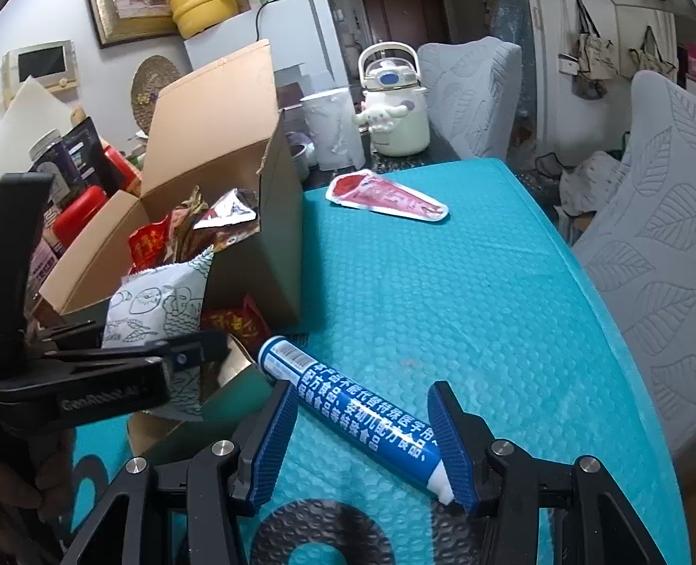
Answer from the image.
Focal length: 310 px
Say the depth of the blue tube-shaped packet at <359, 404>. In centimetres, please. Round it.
It's about 15cm away.
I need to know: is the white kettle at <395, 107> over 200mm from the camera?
yes
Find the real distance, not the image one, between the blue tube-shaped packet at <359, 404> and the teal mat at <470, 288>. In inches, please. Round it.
Straight line: 5in.
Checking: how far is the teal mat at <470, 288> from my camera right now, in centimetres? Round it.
The depth is 22cm.
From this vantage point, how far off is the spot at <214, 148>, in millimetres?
I'd estimate 360mm.
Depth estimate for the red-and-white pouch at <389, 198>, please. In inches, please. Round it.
Roughly 13in.
